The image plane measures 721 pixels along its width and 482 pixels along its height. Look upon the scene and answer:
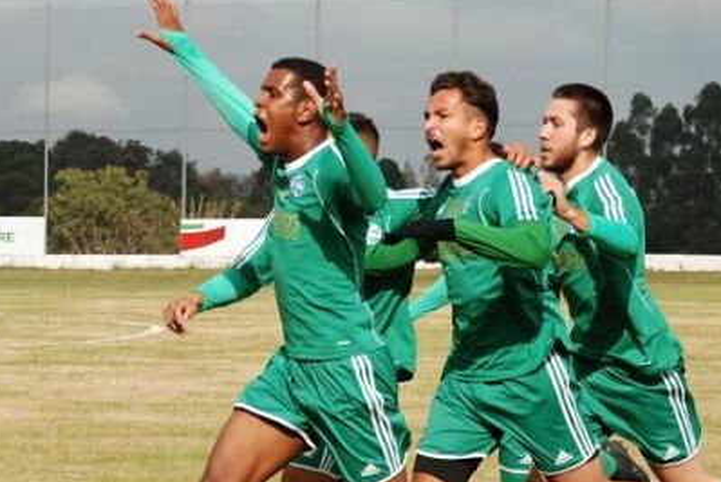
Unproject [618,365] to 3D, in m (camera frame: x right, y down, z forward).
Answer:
(1.18, 0.57, 8.70)

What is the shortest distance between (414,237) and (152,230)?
2010 inches

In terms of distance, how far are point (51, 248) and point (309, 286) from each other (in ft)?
166

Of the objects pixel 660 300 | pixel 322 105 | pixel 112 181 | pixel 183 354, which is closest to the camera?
pixel 322 105

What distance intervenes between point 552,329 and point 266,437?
143 cm

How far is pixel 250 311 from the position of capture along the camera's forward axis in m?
36.6

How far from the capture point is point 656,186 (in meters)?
56.0

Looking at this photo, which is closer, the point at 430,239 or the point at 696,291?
the point at 430,239

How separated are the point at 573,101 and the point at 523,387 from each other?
4.96 ft

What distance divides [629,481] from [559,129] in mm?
1851

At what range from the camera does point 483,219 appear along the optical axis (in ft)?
25.5

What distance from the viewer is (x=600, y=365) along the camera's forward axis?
8.74 m

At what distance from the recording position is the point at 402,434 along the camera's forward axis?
24.8 ft

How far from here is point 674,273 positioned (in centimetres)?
5367

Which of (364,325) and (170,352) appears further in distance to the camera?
(170,352)

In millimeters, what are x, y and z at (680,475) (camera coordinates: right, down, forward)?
(1491, 1097, 8868)

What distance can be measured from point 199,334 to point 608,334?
21.3 m

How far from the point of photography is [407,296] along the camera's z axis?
8596 mm

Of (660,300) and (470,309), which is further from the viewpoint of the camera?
(660,300)

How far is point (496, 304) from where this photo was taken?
25.8 feet

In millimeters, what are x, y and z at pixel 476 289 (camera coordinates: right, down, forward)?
(479, 203, 7855)

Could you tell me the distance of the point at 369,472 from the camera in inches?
290

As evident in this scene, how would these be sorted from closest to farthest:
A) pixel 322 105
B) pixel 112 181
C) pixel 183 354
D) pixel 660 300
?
pixel 322 105 < pixel 183 354 < pixel 660 300 < pixel 112 181
